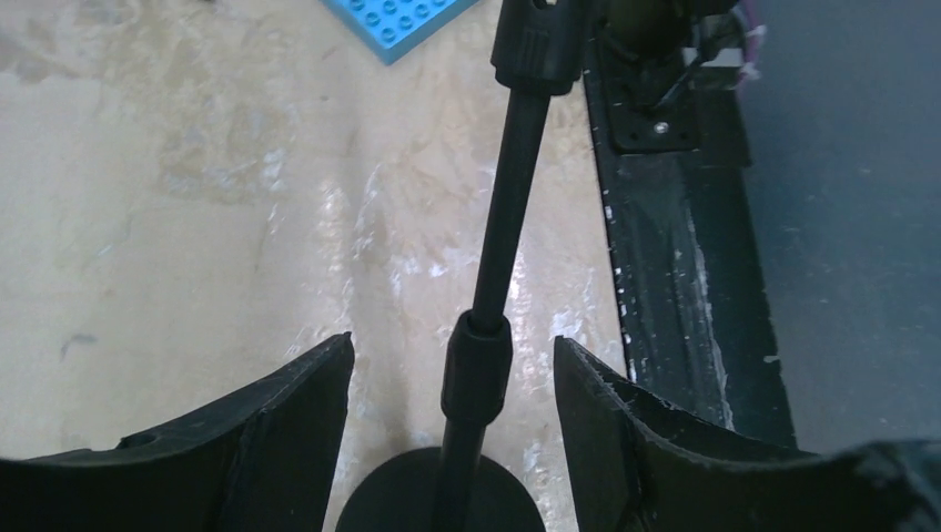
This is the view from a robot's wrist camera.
Where in the image do you see any collar, and how far from the camera (in cm)?
(x=477, y=371), 16.6 cm
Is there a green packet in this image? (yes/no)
No
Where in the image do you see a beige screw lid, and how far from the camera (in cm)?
I'd need a view that shows the beige screw lid, and this one doesn't.
